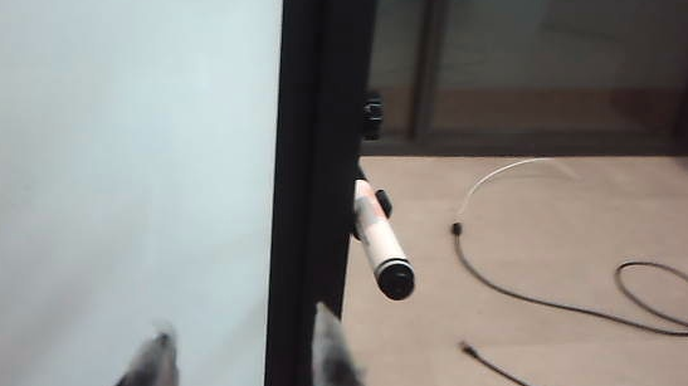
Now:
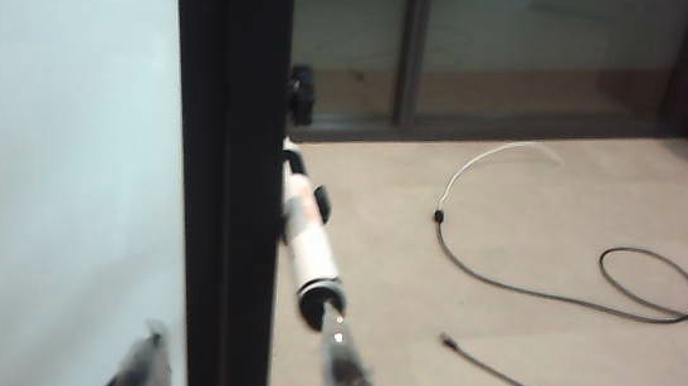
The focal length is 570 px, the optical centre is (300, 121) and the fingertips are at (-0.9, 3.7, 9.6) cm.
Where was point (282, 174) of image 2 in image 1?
[355, 177]
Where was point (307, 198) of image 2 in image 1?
[372, 198]
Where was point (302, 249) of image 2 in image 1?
[375, 237]
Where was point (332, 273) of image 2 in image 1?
[402, 255]
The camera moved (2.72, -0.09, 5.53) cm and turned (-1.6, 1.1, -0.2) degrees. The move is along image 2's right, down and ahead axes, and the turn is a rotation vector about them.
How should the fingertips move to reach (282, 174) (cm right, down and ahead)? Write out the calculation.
Match in image 1: (355, 177)
Lens distortion: small
Without the rotation = (355, 177) rotated by (1.6, -1.1, 0.2) degrees = (344, 161)
Parallax in x = 344 - 282 = 62 px
Pixels from centre = 344 - 300 = 44 px
Depth = (focal length × move right - pixels from centre × move ahead) / parallax = (570 × 2.72 - 44 × 5.53) / 62 = (1550.4 - 243.32) / 62 = 1307.08 / 62 = 21.1 cm
Right of the camera = (x - centre x) × depth / focal length = (282 - 300) × 21.1 / 570 = -0.7 cm
Down from the camera = (y - centre y) × depth / focal length = (174 - 121) × 21.1 / 570 = 2.0 cm
From the fingertips = (right, down, depth) - fingertips = (-0.7, 2.0, 21.1) - (-0.9, 3.7, 9.6) = (0.2, -1.7, 11.5) cm
Would closing now pinch that exact spot? no
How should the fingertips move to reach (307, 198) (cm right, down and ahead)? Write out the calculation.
Match in image 1: (372, 198)
Lens distortion: small
Without the rotation = (372, 198) rotated by (1.6, -1.1, 0.2) degrees = (360, 182)
Parallax in x = 360 - 307 = 53 px
Pixels from centre = 360 - 300 = 60 px
Depth = (focal length × move right - pixels from centre × move ahead) / parallax = (570 × 2.72 - 60 × 5.53) / 53 = (1550.4 - 331.8) / 53 = 1218.6 / 53 = 23.0 cm
Right of the camera = (x - centre x) × depth / focal length = (307 - 300) × 23.0 / 570 = 0.3 cm
Down from the camera = (y - centre y) × depth / focal length = (198 - 121) × 23.0 / 570 = 3.1 cm
From the fingertips = (right, down, depth) - fingertips = (0.3, 3.1, 23.0) - (-0.9, 3.7, 9.6) = (1.2, -0.6, 13.4) cm
Would closing now pinch that exact spot? no
